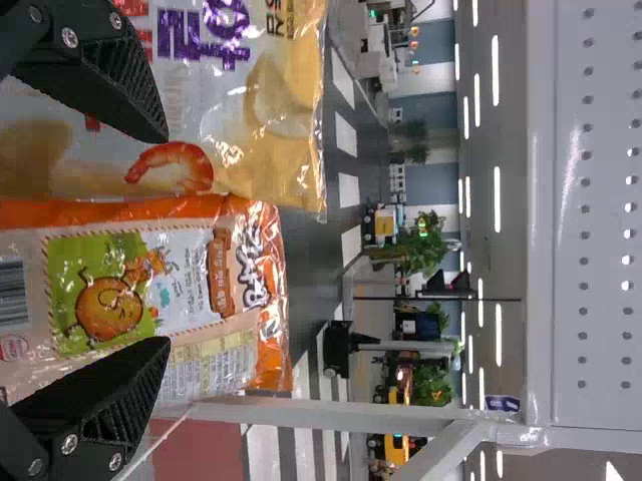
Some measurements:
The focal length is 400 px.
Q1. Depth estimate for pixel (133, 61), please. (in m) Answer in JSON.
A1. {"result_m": 0.124}

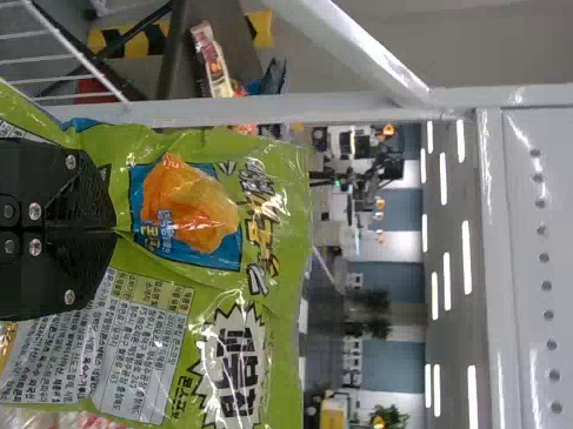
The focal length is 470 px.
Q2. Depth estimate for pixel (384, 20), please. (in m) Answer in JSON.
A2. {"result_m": 1.756}

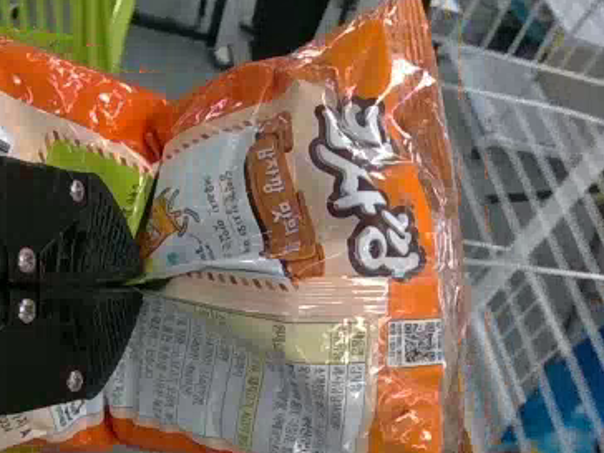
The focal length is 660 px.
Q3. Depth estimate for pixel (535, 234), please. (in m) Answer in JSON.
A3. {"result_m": 0.620}

